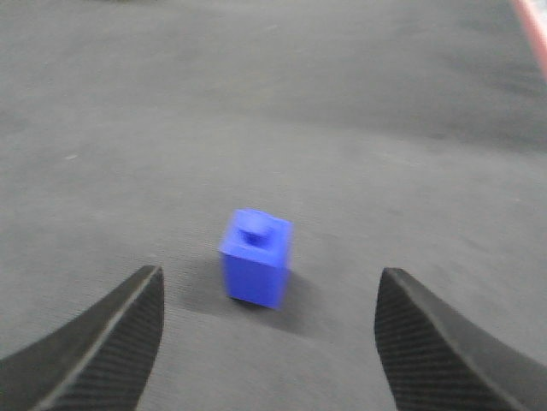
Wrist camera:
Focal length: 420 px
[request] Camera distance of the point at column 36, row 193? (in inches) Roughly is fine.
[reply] around 18 in
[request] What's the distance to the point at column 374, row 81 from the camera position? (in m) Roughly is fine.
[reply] around 0.63 m
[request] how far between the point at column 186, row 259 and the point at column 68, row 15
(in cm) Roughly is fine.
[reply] around 58 cm
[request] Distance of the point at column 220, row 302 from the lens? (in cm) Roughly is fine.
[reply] around 37 cm
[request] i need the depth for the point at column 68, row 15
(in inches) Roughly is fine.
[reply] around 29 in
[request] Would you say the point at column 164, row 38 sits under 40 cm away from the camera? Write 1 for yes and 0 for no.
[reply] 0
